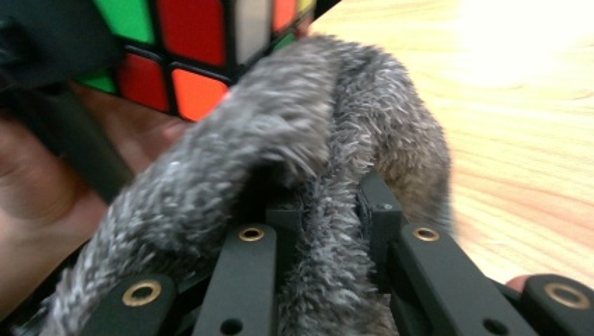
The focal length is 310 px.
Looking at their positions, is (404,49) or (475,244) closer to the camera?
(475,244)

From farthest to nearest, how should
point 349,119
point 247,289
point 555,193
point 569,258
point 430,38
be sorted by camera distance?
1. point 430,38
2. point 555,193
3. point 569,258
4. point 349,119
5. point 247,289

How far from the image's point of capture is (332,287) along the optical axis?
7.2 centimetres

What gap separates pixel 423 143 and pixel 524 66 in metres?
0.221

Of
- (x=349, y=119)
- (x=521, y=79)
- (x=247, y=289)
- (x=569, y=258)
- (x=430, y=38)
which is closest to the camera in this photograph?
(x=247, y=289)

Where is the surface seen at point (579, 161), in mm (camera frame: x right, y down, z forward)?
(175, -4, 187)

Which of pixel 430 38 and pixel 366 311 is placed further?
pixel 430 38

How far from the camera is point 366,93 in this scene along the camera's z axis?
10.1 cm

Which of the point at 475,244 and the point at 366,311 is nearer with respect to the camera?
the point at 366,311

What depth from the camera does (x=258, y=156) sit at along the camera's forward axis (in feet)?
0.241

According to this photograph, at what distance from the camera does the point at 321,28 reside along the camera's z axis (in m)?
0.523

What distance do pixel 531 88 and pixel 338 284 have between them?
26.3 centimetres

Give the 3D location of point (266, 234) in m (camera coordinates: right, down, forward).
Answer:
(-0.007, 0.016, 0.071)

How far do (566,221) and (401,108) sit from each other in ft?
0.452

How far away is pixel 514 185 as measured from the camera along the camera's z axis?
193 mm

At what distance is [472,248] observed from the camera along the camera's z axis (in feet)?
0.581

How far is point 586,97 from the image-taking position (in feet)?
0.712

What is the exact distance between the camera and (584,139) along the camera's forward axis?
19.6cm

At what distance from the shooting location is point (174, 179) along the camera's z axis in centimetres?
7.0

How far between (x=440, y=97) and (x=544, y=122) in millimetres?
84

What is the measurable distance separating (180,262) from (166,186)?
1.9 cm

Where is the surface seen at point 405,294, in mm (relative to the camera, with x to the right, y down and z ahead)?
(24, 28, 67)

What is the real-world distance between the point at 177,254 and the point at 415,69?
323mm
